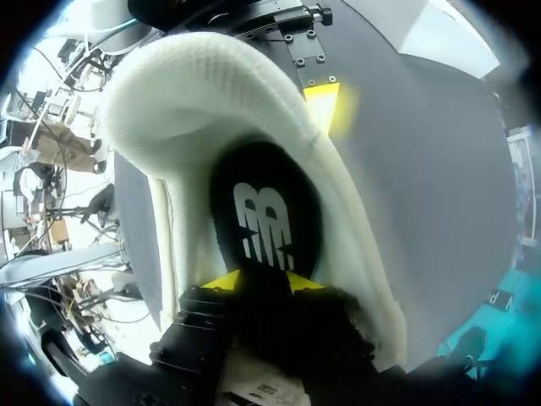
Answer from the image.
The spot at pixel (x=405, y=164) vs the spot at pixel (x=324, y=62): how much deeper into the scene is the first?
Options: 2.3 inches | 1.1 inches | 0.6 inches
1.1 inches
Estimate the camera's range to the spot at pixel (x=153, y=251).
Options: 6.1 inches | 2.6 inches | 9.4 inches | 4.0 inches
6.1 inches
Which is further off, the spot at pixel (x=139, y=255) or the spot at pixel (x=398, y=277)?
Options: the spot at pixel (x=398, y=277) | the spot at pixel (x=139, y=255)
the spot at pixel (x=139, y=255)
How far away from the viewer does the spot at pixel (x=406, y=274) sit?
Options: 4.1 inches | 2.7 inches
4.1 inches
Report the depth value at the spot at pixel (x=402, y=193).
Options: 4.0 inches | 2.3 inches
4.0 inches
